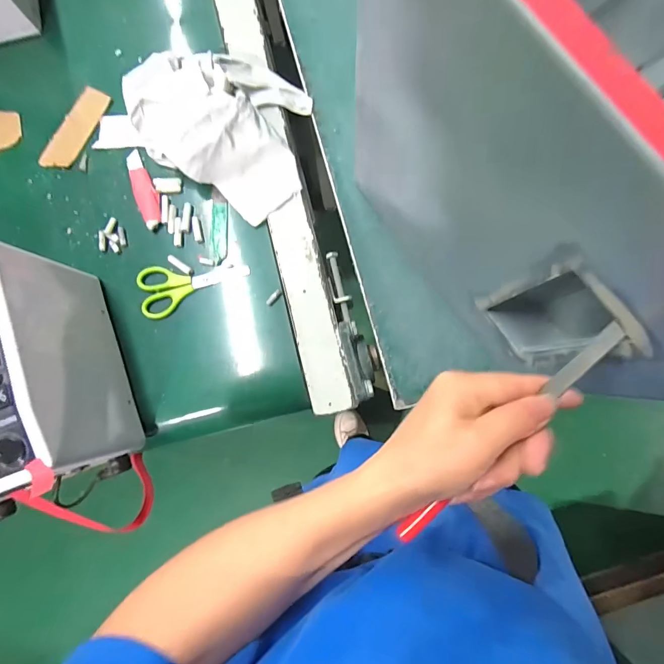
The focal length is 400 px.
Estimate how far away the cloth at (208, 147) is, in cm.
45.6
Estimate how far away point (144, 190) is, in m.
0.480
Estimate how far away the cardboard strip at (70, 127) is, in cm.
50.2
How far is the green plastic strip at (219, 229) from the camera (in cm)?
47.7
